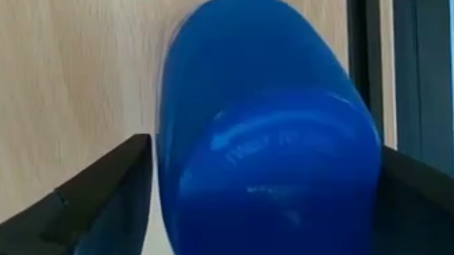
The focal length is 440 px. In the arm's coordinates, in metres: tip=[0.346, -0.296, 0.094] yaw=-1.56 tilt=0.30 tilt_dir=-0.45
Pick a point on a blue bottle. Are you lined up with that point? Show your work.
Blue bottle: at (268, 166)
Spot straight below the gripper: (238, 157)
Gap right in the image ≈ -0.003 m
Gap up in the image ≈ 0.007 m (measured parallel to the ground, though from here the point appears below the landing spot)
Image right, in the arm's axes = (cos(yaw), sin(yaw)) = (cos(-1.56), sin(-1.56)) = (0.011, -1.000)
Image up, in the arm's axes = (-sin(yaw), cos(yaw)) = (1.000, 0.011)
Move = gap right × image right + gap up × image up = -0.003 × (0.011, -1.000) + 0.007 × (1.000, 0.011) = (0.007, 0.003) m
Target = tip + move = (0.346, -0.296) + (0.007, 0.003) = (0.353, -0.293) m
Distance to move = √(0.007² + 0.003²) = 0.008 m
Lined up (within 0.02 m)? 0.008 < 0.02, so yes
